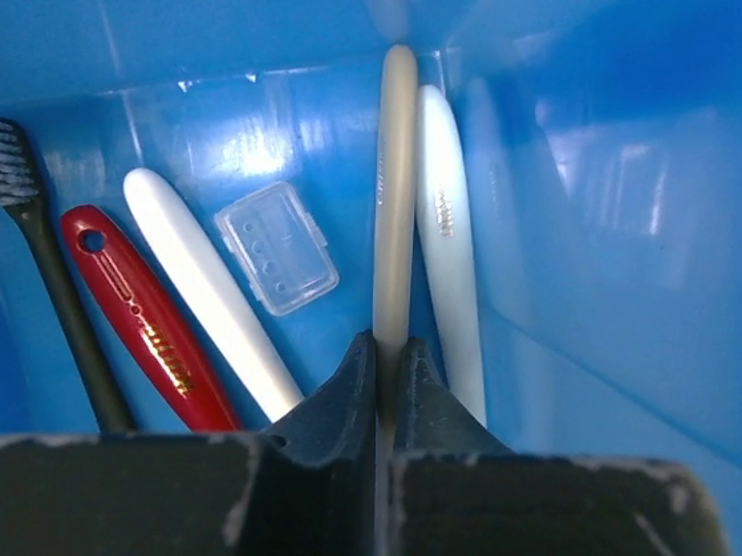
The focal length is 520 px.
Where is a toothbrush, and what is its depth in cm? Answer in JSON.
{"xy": [182, 247], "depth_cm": 12.8}
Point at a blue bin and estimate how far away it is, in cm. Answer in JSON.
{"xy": [651, 110], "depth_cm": 6.8}
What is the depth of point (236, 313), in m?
0.134
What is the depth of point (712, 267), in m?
0.063
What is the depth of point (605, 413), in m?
0.097
